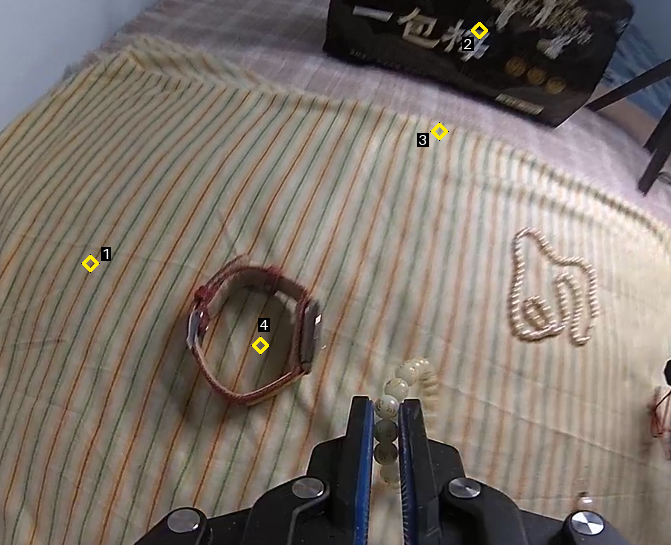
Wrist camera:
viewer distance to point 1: 178 millimeters.
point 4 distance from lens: 178 millimeters.
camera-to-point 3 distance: 273 millimeters.
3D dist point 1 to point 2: 315 millimeters.
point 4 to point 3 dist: 199 millimeters.
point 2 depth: 265 millimeters.
